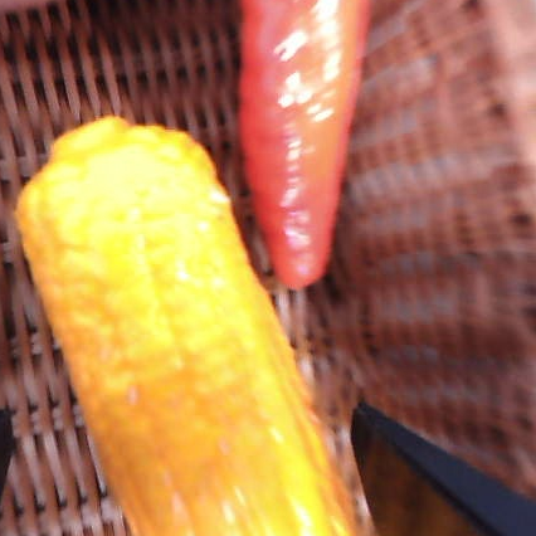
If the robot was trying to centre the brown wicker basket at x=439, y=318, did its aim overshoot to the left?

yes

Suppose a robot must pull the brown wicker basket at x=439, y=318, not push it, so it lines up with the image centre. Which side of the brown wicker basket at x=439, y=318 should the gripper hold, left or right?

left

